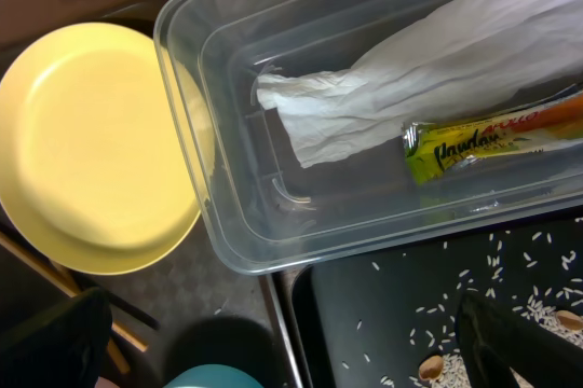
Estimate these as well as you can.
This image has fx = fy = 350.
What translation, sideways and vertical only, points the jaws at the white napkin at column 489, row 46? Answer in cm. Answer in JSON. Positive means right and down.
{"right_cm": 12.6, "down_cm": -6.4}
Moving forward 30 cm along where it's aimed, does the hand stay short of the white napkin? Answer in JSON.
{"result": false}
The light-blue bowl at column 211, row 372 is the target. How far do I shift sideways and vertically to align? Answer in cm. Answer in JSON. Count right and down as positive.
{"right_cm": -5.3, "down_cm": 16.6}
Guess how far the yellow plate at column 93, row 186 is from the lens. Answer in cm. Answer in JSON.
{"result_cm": 28.1}
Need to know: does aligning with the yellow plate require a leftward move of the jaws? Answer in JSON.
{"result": true}
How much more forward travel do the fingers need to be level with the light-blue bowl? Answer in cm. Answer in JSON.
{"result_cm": 11.4}
